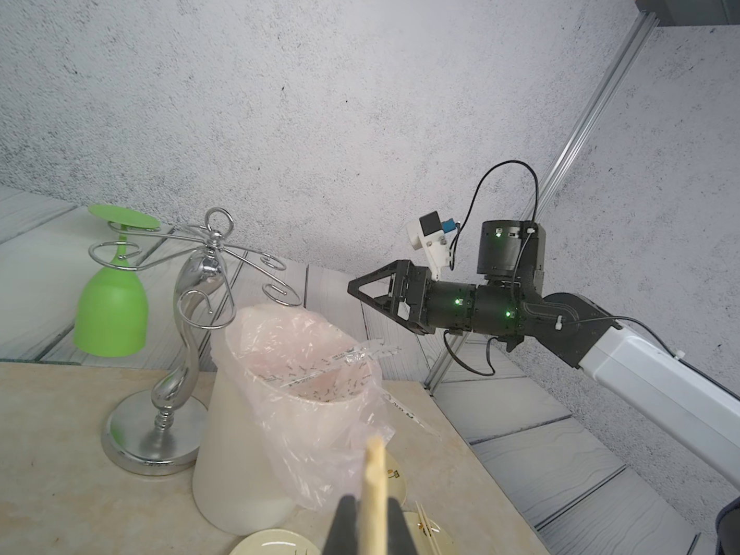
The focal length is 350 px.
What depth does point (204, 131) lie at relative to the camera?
1.696ft

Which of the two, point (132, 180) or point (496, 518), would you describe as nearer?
point (132, 180)

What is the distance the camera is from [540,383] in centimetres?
80.5

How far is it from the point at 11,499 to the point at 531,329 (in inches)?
23.48

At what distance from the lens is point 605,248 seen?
0.76 metres

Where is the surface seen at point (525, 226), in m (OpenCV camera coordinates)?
(0.167, -0.049, 0.388)

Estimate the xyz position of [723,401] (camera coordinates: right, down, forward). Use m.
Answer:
(0.301, 0.099, 0.299)

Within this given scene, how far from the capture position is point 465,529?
0.61 meters

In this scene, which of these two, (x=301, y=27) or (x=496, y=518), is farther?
(x=496, y=518)

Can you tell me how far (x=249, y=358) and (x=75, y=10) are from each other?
16.43 inches

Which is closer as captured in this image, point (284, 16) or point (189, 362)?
point (189, 362)

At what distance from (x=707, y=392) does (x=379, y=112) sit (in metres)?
0.55

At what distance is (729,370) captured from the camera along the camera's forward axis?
582mm

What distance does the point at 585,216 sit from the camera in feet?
2.62

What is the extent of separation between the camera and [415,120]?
653 millimetres

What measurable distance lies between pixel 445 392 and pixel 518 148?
60.4cm

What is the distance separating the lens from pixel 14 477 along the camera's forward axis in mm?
373
